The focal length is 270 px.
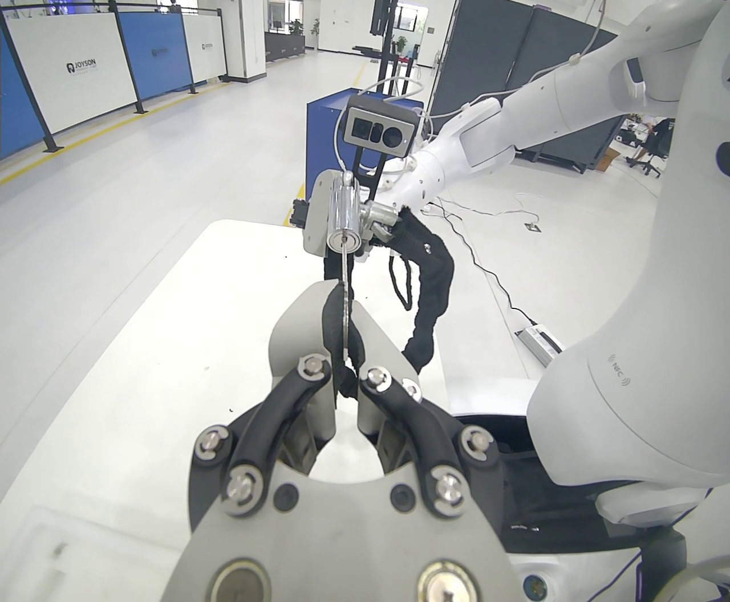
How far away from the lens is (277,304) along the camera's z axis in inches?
22.45

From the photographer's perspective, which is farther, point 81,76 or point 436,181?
point 81,76

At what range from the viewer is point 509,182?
2.956 m

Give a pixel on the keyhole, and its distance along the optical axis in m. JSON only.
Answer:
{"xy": [345, 242], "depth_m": 0.139}

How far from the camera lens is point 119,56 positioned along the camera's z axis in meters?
2.847

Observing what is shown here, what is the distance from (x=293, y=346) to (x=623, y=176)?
18.685 feet

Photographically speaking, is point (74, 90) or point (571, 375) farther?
point (74, 90)

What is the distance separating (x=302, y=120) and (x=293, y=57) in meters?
3.820

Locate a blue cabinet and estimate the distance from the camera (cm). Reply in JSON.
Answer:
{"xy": [324, 142], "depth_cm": 105.6}

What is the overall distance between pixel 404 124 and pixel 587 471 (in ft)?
1.532

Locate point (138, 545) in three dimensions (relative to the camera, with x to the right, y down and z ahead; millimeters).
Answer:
(-224, 256, 264)

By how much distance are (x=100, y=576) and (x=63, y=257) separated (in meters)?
1.924

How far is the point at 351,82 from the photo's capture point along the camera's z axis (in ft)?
14.635

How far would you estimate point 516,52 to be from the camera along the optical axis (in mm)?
2734

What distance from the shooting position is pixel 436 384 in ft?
1.560

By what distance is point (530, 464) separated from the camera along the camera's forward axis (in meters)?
0.673

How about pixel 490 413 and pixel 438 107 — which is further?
pixel 438 107

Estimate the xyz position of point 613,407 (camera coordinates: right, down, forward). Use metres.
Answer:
(0.305, 0.119, 0.294)

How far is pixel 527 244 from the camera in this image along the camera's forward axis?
207.2 cm
